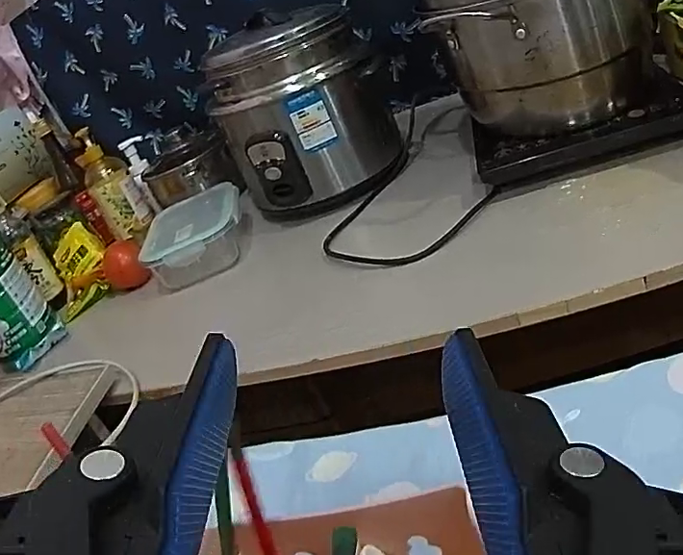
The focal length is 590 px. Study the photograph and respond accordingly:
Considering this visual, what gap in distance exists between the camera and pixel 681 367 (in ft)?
1.304

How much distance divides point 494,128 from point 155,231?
0.502m

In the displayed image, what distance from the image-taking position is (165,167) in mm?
1005

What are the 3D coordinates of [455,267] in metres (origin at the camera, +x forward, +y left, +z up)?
(0.594, -0.114, 0.009)

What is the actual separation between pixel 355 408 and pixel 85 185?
26.22 inches

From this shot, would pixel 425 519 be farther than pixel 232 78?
No

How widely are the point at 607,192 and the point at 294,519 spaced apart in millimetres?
486

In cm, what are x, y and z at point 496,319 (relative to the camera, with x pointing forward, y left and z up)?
(50.2, -13.3, -3.8)

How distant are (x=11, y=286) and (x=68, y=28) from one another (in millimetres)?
582

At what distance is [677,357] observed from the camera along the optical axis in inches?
16.05

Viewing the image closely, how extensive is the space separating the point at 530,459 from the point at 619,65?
633 millimetres

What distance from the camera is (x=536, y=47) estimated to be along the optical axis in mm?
569

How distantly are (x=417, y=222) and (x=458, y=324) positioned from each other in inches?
8.52

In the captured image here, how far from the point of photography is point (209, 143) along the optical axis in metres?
1.002

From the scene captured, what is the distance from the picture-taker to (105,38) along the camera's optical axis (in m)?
1.032

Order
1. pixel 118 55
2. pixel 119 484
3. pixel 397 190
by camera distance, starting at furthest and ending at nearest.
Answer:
pixel 118 55 > pixel 397 190 > pixel 119 484

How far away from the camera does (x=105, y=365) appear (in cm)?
65.1

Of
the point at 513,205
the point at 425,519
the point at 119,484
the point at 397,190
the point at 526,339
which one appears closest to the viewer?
the point at 119,484

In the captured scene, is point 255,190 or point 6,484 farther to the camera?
point 255,190

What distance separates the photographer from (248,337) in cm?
64.0

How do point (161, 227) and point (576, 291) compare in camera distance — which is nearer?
point (576, 291)

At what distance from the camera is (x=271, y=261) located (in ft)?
2.546

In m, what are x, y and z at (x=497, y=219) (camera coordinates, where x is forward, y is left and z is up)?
(0.636, -0.171, 0.061)
